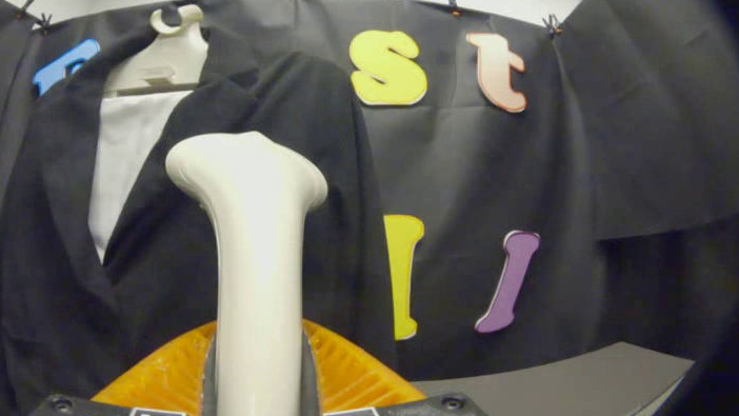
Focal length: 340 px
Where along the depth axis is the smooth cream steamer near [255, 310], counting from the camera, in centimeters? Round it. 11 centimeters
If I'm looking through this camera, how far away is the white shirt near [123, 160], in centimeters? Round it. 24 centimeters
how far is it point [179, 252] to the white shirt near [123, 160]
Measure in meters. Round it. 0.11 meters
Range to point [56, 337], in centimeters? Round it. 19 centimeters
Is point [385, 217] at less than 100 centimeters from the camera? Yes
